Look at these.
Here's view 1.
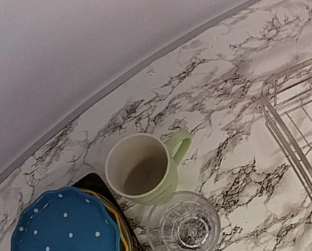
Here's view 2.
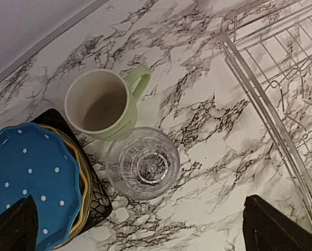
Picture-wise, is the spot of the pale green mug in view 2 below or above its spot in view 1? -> above
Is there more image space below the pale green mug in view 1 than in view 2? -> no
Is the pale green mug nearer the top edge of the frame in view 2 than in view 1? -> yes
